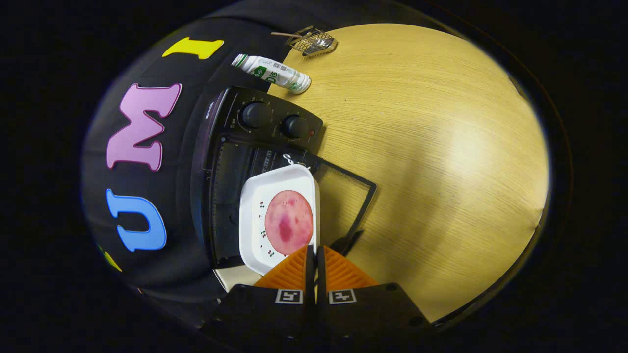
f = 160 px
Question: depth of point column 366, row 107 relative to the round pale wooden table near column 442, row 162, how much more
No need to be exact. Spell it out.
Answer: sixty-six millimetres

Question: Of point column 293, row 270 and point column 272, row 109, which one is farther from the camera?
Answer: point column 272, row 109

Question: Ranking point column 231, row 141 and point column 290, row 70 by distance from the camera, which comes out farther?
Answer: point column 290, row 70

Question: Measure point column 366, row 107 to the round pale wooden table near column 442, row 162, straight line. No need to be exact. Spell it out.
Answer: one hundred fifty-six millimetres

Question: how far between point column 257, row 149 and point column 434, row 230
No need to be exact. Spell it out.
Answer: two hundred eighty-three millimetres

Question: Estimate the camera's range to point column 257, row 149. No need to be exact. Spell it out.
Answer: two hundred sixteen millimetres

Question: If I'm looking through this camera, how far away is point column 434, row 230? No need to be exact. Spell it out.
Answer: one hundred sixty-nine millimetres

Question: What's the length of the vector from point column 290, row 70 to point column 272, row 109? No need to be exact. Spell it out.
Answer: one hundred eighty-three millimetres

